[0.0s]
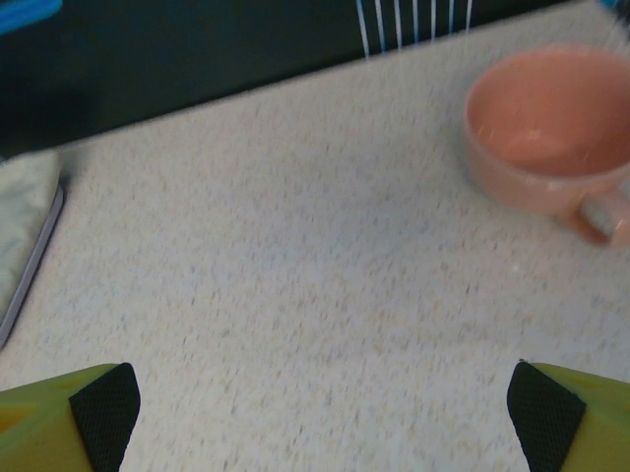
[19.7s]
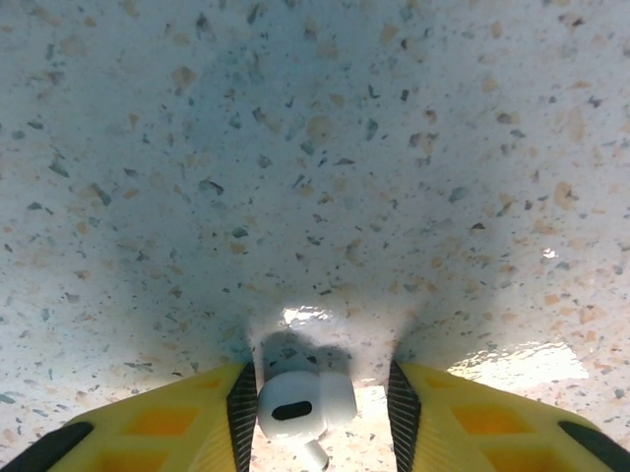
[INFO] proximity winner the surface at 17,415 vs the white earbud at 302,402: white earbud at 302,402
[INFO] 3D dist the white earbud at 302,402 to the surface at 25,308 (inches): 2.6
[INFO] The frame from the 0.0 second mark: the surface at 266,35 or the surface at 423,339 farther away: surface at 266,35
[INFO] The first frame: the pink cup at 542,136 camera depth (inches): 11.8
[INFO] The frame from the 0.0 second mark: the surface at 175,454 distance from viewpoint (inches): 11.2
